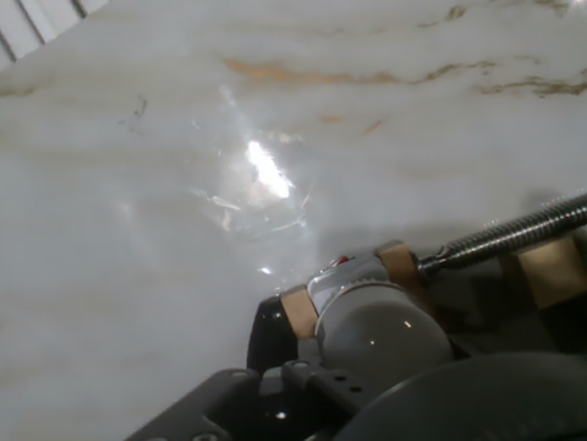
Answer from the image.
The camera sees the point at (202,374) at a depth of 31.0 cm.
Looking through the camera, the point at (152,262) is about 31.1 cm away.
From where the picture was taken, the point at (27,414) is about 31.1 cm away.
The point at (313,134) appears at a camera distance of 31.0 cm.
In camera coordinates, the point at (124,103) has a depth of 31.1 cm.
